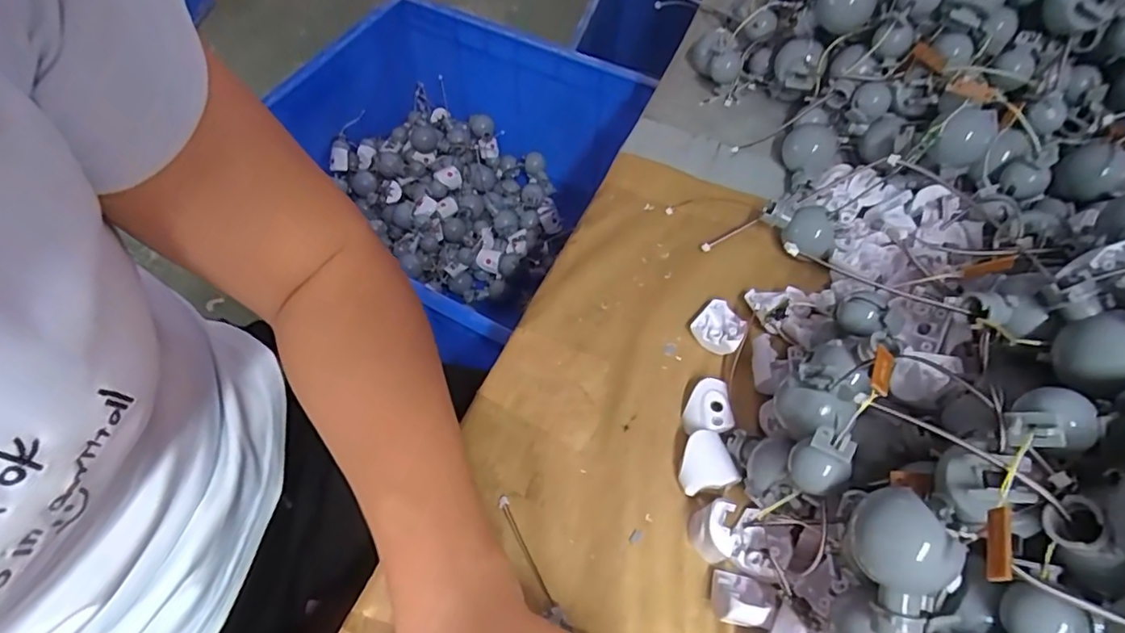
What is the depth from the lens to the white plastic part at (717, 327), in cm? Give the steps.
Edge pixels: (700, 311), (739, 347)
Actual span across the view ≈ 3.3 cm
Span in pixels = sqrt((739 - 700)^2 + (347 - 311)^2) = 53 px
Focal length ≈ 590 px
Depth = focal length * actual span / span in pixels = 590 * 3.3 / 53 = 36.7 cm
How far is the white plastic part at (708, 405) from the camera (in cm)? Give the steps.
Edge pixels: (708, 377), (708, 430)
Actual span across the view ≈ 3.1 cm
Span in pixels = 430 - 377 = 53 px
Depth = focal length * actual span / span in pixels = 590 * 3.1 / 53 = 34.5 cm
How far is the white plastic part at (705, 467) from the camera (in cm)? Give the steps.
Edge pixels: (699, 429), (699, 492)
Actual span across the view ≈ 3.5 cm
Span in pixels = 492 - 429 = 63 px
Depth = focal length * actual span / span in pixels = 590 * 3.5 / 63 = 32.8 cm
